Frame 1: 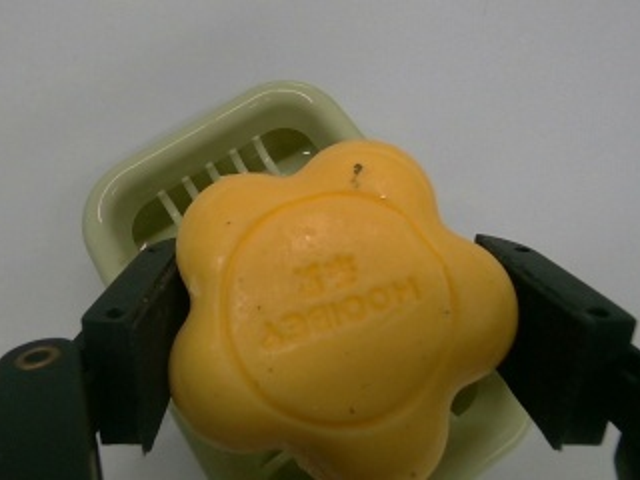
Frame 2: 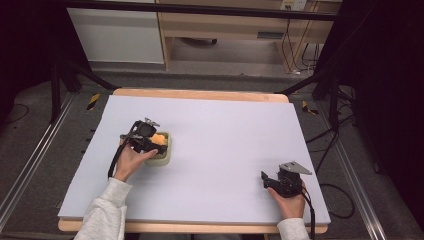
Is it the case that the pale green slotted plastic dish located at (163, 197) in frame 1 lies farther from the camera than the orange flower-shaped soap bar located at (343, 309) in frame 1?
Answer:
yes
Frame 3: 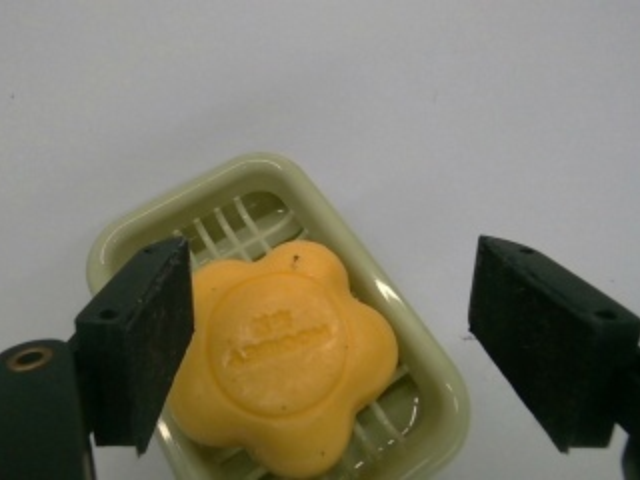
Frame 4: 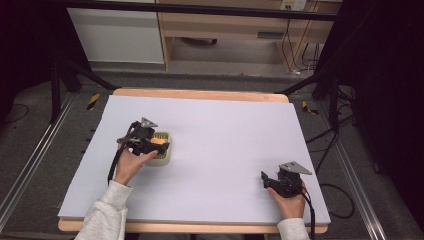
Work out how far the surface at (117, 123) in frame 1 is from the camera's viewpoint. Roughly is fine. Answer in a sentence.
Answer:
That's 16 centimeters.
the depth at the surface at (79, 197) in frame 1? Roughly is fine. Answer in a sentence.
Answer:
Its depth is about 15 centimeters.
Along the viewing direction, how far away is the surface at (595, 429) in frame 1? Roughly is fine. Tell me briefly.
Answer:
7 centimeters.
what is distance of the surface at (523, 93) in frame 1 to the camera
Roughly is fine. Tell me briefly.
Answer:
Depth: 17 centimeters.
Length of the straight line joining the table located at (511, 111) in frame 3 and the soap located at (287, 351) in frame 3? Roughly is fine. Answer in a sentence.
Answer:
It's about 17 centimeters.
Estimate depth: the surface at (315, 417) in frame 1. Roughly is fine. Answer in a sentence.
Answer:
It's about 6 centimeters away.
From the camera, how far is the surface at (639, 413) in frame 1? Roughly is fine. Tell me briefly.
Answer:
Around 7 centimeters.
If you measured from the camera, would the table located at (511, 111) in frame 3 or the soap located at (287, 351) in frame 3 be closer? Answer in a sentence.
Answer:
The soap is nearer the lens.
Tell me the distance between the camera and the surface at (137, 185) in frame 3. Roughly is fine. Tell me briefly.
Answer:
Approximately 19 centimeters.
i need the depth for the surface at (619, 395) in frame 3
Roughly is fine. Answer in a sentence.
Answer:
It's 7 centimeters away.
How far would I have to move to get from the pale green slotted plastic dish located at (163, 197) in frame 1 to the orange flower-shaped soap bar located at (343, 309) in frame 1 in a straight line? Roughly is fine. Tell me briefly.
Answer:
Around 9 centimeters, point to point.
